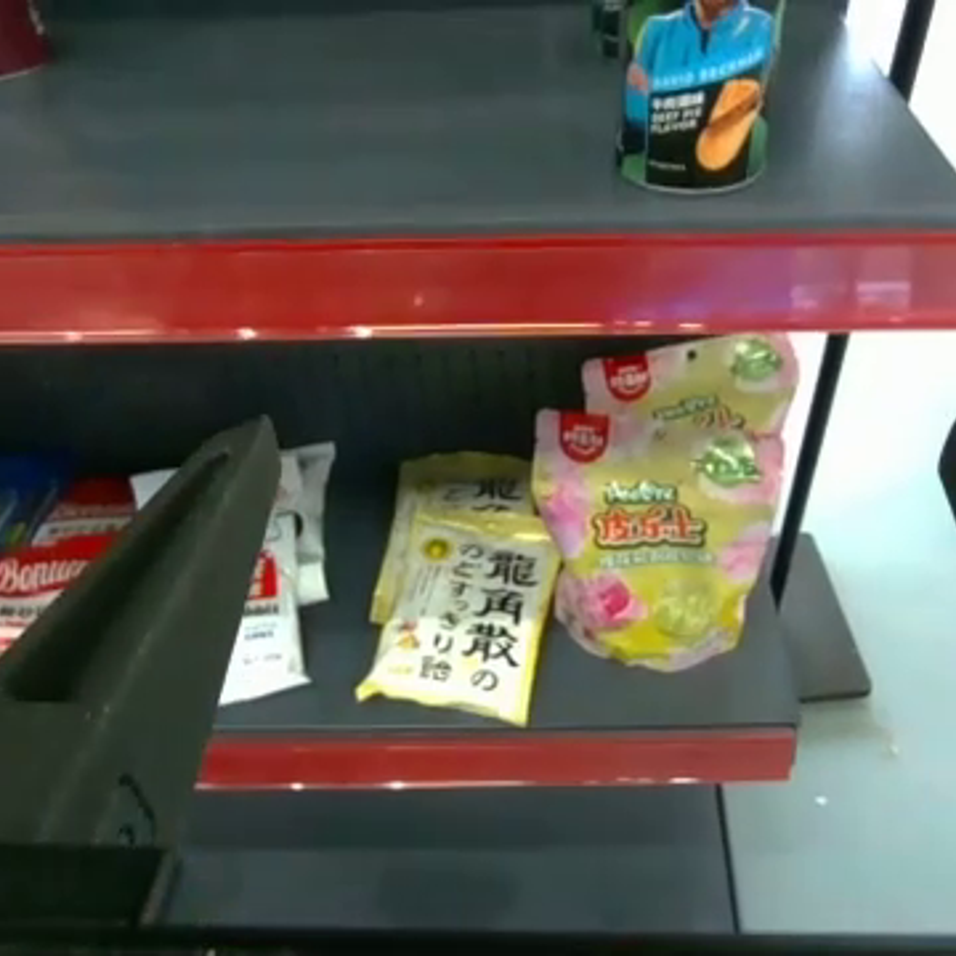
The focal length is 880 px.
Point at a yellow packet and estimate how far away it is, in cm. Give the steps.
Location: (479, 566)
Opposite edges: (400, 598), (543, 628)
Size in the image = √((543 - 400)² + (628 - 598)²) = 146 px
Physical size ≈ 11.9 cm
Depth = focal length · physical size / size in the image = 880 · 11.9 / 146 = 71.7 cm
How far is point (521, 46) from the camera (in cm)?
51.7
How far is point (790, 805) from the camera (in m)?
1.169
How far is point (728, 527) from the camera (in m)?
0.610
